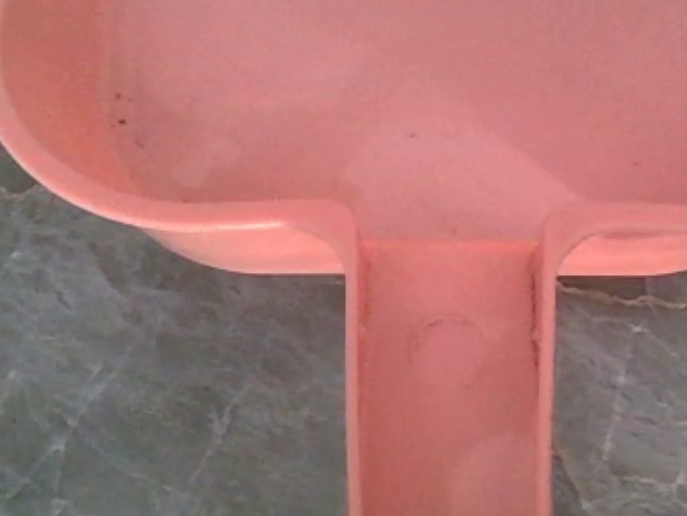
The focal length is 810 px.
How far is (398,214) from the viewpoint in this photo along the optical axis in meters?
0.137

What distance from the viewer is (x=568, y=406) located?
12.8 cm

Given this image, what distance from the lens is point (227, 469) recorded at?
0.134 m

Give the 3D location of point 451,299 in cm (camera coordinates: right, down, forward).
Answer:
(1.4, 0.5, 10.2)

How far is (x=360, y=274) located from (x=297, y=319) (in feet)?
0.131

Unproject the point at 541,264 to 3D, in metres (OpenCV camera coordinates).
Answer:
(0.025, 0.001, 0.097)

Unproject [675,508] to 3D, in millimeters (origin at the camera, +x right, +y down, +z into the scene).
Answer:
(53, 40, 122)

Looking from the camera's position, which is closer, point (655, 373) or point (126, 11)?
point (655, 373)

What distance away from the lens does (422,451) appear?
9.6cm

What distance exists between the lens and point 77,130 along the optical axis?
0.136 m

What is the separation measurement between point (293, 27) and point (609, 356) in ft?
0.265

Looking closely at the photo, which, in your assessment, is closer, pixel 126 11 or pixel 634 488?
pixel 634 488

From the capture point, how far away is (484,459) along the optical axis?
0.094m

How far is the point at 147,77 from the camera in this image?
0.491ft

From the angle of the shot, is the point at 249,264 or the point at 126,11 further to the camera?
the point at 126,11

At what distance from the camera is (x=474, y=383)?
0.098 metres

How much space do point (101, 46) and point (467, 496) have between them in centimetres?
10.3

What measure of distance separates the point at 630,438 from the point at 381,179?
0.198 ft

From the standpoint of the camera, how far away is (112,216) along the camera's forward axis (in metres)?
0.109

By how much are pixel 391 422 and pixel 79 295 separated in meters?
0.070
